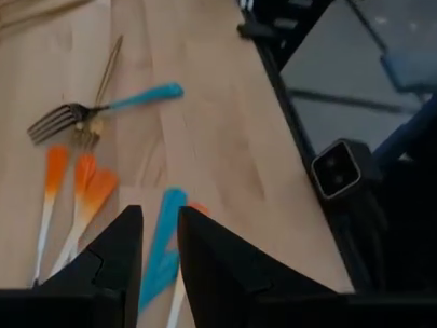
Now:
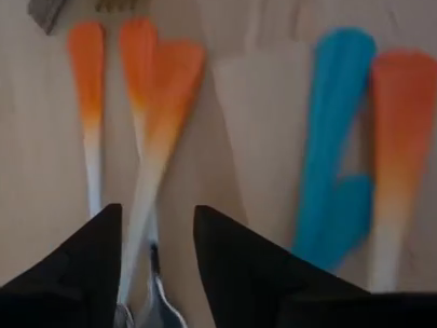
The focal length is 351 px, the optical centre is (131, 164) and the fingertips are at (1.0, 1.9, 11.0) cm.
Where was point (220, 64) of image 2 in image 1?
[122, 187]
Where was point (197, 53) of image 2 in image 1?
[114, 179]
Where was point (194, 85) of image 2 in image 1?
[109, 192]
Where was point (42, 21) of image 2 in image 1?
[34, 137]
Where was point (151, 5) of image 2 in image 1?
[95, 150]
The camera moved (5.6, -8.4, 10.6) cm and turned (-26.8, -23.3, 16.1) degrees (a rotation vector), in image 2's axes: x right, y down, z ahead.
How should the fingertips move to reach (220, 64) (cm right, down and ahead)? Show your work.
Match in image 1: (122, 187)
Lens distortion: small
With the camera's turn undone = (122, 187) rotated by (26.8, 23.3, -16.1) degrees = (260, -12)
Disparity in y = -12 - 64 = -76 px
Pixels from centre = -12 - 164 = -176 px
Depth = (focal length * move down - pixels from centre * move ahead) / disparity = (351 * (-8.4) - (-176) * 10.6) / (-76) = (-2948.4 - (-1865.6)) / (-76) = -1082.8 / (-76) = 14.2 cm
Right of the camera = (x - centre x) * depth / focal length = (220 - 131) * 14.2 / 351 = 3.6 cm
Down from the camera = (y - centre y) * depth / focal length = (64 - 164) * 14.2 / 351 = -4.0 cm
Offset = (right, down, depth) - fingertips = (3.6, -4.0, 14.2) - (1.0, 1.9, 11.0) = (2.6, -5.9, 3.2) cm
Is that point where the fingertips would close? no
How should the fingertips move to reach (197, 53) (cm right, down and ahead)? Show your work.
Match in image 1: (114, 179)
Lens distortion: small
With the camera's turn undone = (114, 179) rotated by (26.8, 23.3, -16.1) degrees = (248, -18)
Disparity in y = -18 - 53 = -71 px
Pixels from centre = -18 - 164 = -182 px
Depth = (focal length * move down - pixels from centre * move ahead) / disparity = (351 * (-8.4) - (-182) * 10.6) / (-71) = (-2948.4 - (-1929.2)) / (-71) = -1019.2 / (-71) = 14.4 cm
Right of the camera = (x - centre x) * depth / focal length = (197 - 131) * 14.4 / 351 = 2.7 cm
Down from the camera = (y - centre y) * depth / focal length = (53 - 164) * 14.4 / 351 = -4.6 cm
Offset = (right, down, depth) - fingertips = (2.7, -4.6, 14.4) - (1.0, 1.9, 11.0) = (1.7, -6.5, 3.4) cm
Is that point where the fingertips would close? no
